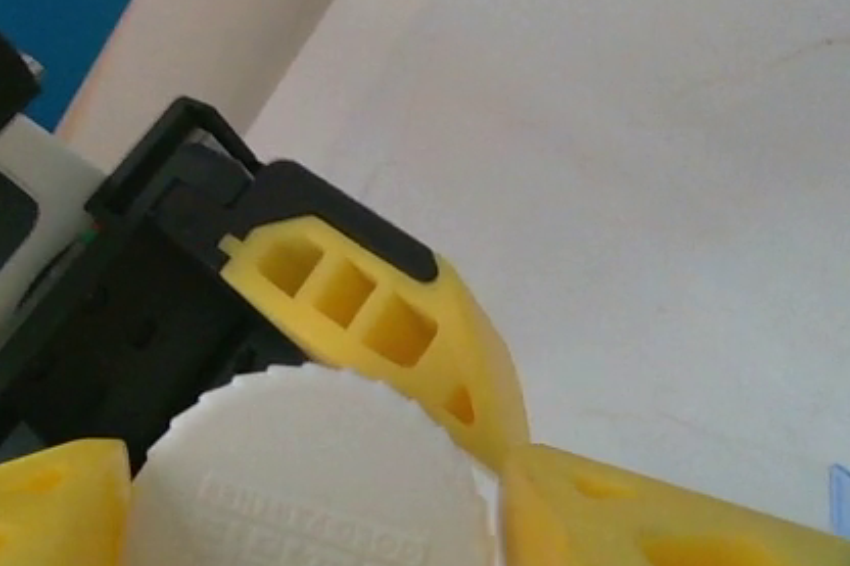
(1) Give me the fingertip distance to the white cap near (313, 544).
Solution: 1.0 centimetres
